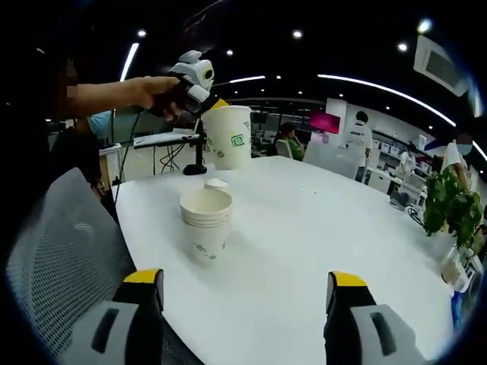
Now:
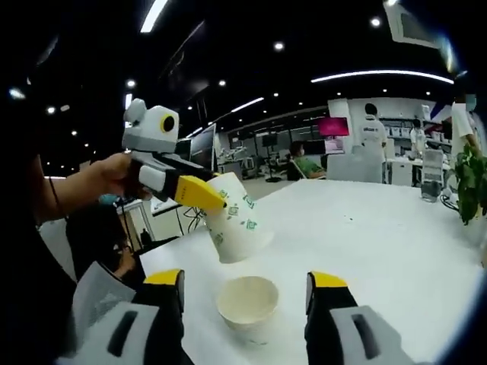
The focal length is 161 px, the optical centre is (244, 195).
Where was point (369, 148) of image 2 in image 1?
[351, 150]
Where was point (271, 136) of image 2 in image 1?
[261, 115]
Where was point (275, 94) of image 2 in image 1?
[278, 77]
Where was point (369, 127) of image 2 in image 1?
[356, 131]
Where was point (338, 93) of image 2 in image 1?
[341, 95]
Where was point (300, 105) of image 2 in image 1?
[299, 94]
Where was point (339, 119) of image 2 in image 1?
[333, 117]
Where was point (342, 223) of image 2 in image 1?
[306, 194]
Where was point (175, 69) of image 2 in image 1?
[191, 27]
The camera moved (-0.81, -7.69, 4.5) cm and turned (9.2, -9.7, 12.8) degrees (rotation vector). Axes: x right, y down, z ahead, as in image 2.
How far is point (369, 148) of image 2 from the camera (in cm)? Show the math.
Match in image 1: (351, 150)
Lens distortion: too large to triangulate
Depth ≈ 163.7 cm
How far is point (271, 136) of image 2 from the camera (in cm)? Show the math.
Match in image 1: (261, 115)
Lens distortion: too large to triangulate
Depth ≈ 447.5 cm
